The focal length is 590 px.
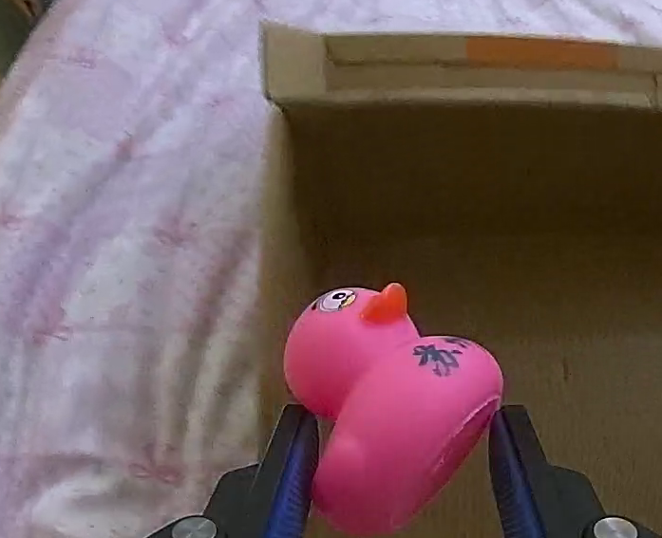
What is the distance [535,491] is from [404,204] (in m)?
0.164

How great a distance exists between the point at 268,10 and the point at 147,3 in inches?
4.34

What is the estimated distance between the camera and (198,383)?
275 millimetres

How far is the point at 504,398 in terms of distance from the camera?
23.8cm

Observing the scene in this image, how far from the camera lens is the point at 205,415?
266 mm

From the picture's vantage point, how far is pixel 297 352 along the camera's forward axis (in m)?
0.112

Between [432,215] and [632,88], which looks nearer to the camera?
[432,215]

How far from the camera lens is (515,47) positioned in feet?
1.076

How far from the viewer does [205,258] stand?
0.317 metres

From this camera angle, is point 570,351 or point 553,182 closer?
point 553,182

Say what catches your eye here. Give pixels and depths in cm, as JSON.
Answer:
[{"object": "box", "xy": [599, 229], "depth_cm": 25.3}]

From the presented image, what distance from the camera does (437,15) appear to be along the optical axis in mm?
508

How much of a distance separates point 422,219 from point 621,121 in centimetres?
10.0

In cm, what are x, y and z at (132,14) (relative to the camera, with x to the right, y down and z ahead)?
(-15.6, -19.2, 40.0)

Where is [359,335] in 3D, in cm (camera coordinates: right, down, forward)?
(0.5, 1.2, 10.7)

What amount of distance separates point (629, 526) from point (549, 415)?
0.559 feet

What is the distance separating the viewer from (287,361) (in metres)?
0.115
